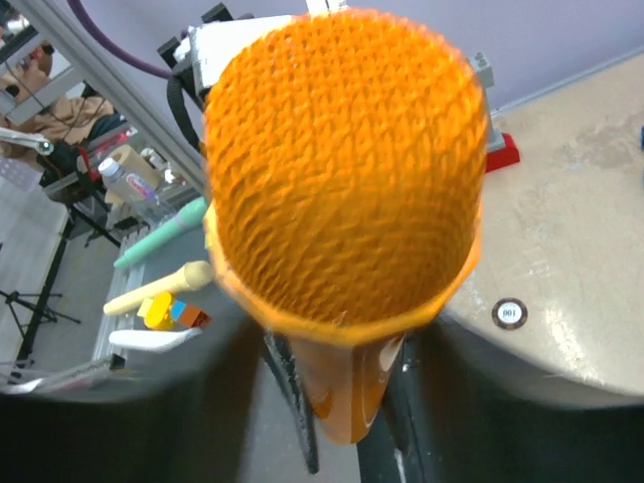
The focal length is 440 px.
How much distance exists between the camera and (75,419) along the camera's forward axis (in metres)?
0.047

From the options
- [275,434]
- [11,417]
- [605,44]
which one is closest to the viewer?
[11,417]

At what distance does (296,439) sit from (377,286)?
0.517 metres

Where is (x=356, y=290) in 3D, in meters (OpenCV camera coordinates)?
(0.006, 0.008, 0.071)

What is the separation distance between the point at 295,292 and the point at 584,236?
0.545m

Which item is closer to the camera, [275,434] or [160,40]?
[275,434]

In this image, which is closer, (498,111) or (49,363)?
(498,111)

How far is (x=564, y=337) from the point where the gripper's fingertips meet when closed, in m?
0.413

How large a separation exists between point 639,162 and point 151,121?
675 millimetres

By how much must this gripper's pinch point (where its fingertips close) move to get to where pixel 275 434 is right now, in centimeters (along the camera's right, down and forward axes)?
(-6.3, 21.4, 39.8)

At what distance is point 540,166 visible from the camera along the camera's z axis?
0.598 m

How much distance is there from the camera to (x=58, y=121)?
153.2cm

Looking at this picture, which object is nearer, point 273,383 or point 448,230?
point 448,230

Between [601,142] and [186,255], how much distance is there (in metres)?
0.698

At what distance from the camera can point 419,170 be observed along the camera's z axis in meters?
0.064

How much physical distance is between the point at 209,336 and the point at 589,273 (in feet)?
1.670

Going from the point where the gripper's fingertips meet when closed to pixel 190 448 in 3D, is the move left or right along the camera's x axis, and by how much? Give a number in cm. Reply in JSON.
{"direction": "left", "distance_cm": 2.8}

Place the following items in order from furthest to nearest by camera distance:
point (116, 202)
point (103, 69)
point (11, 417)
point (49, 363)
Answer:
point (49, 363)
point (116, 202)
point (103, 69)
point (11, 417)

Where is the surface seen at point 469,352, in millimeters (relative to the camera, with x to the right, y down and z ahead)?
(31, 23, 89)

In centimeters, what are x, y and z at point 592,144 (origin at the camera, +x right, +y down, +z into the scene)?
(37.1, -13.3, 58.1)

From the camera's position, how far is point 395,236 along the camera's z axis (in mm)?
67

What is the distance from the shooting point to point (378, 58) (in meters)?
0.069

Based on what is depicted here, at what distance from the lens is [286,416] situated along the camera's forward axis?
0.553 metres

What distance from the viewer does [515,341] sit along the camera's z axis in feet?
1.577

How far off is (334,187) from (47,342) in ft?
8.595

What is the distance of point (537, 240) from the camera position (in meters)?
0.538

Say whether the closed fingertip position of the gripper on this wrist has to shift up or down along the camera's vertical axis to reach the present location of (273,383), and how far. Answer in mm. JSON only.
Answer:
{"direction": "down", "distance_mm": 164}
